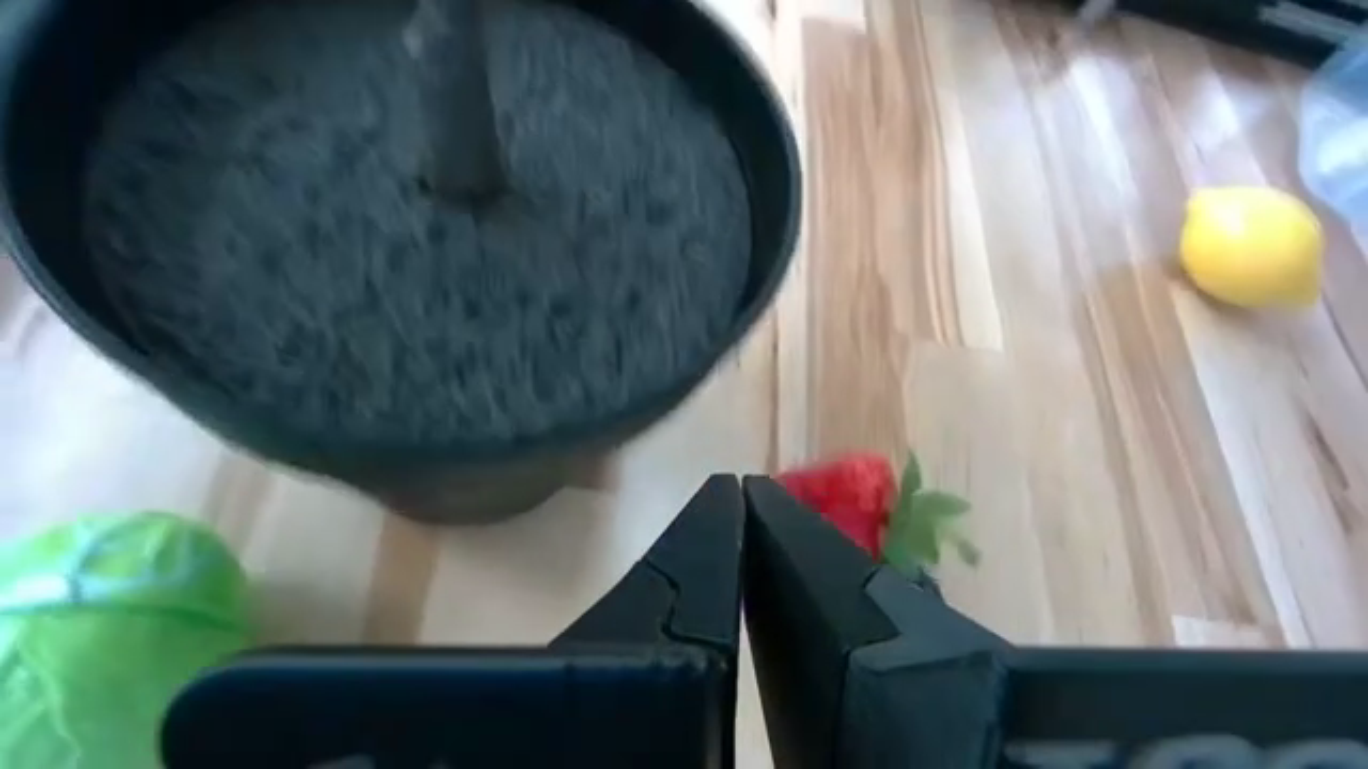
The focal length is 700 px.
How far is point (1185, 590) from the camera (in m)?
0.22
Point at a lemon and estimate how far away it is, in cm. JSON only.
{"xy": [1251, 246], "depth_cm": 27.3}
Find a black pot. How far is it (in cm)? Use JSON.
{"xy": [78, 43], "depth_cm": 11.1}
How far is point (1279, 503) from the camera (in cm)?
24.7
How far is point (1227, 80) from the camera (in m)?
0.38
